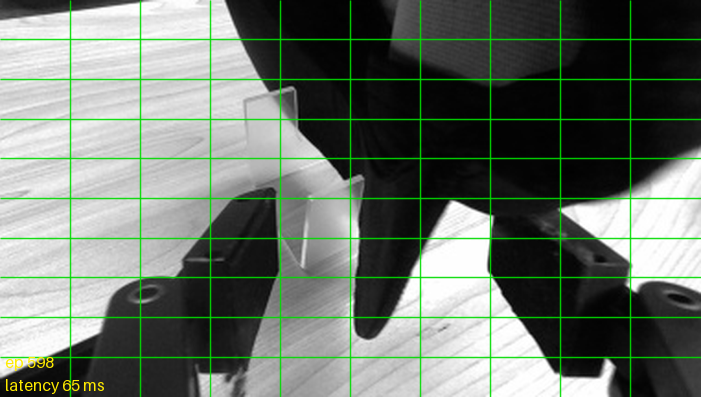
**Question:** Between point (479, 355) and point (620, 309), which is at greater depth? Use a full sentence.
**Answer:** For point (479, 355) versus point (620, 309), the deeper object is point (479, 355).

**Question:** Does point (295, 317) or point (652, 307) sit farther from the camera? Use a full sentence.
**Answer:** Of point (295, 317) and point (652, 307), the one with the larger depth is point (295, 317).

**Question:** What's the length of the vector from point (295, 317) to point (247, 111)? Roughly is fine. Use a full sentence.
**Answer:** The distance from point (295, 317) to point (247, 111) is 104 mm.

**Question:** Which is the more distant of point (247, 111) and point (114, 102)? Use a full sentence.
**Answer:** Of the pair point (247, 111) and point (114, 102), the one farther out is point (114, 102).

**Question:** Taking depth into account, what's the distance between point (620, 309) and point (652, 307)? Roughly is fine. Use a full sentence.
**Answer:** The actual distance between point (620, 309) and point (652, 307) is close to 8 mm.

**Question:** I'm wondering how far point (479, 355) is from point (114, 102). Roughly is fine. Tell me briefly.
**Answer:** Straight-line distance, point (114, 102) to point (479, 355): 271 mm.

